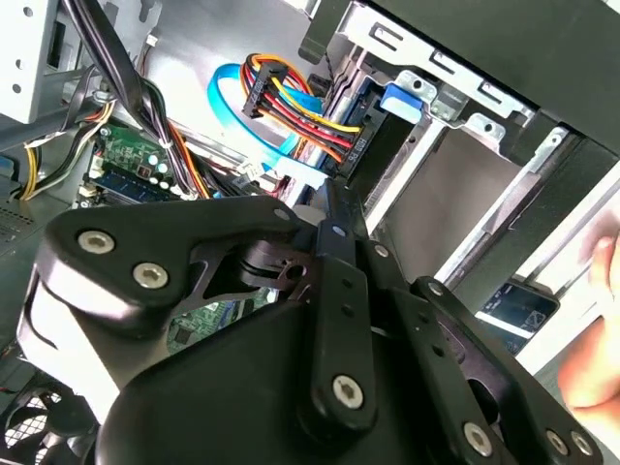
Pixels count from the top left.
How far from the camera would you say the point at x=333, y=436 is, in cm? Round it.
6
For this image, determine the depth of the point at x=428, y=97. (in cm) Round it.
15
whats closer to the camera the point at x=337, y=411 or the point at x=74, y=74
point at x=337, y=411
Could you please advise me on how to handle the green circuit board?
Hold it gently by its edges and avoid touching the components.
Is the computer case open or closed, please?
Open, with its insides exposed.
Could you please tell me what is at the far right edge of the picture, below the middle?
Part of a person's hand.
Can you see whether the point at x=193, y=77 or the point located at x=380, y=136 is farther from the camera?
point at x=193, y=77
